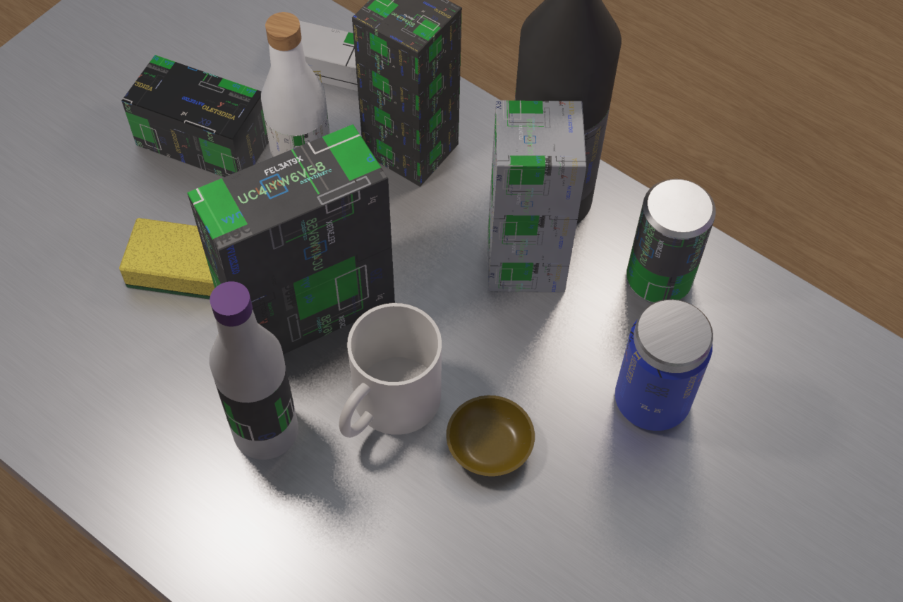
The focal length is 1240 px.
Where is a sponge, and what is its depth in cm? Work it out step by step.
Position in the image: (166, 259)
Edge pixels: (164, 292), (174, 223)
Span in the image = √((174 - 164)² + (292 - 223)²) = 70 px
Physical span ≈ 6.9 cm
Distance = focal length × physical span / span in the image = 1240 × 6.9 / 70 = 122.2 cm
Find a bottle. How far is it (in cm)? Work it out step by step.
Position in the image: (250, 376)
Edge pixels: (215, 381), (283, 359)
Span in the image = √((283 - 215)² + (381 - 359)²) = 71 px
Physical span ≈ 5.8 cm
Distance = focal length × physical span / span in the image = 1240 × 5.8 / 71 = 101.3 cm
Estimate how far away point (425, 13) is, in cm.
113.4
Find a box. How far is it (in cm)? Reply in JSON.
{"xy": [302, 236], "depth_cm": 104.0}
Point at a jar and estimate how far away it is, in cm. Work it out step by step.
Position in the image: (664, 364)
Edge pixels: (624, 353), (702, 376)
Span in the image = √((702 - 624)² + (376 - 353)²) = 81 px
Physical span ≈ 6.8 cm
Distance = focal length × physical span / span in the image = 1240 × 6.8 / 81 = 104.1 cm
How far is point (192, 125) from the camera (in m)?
1.228
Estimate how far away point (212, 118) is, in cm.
123.2
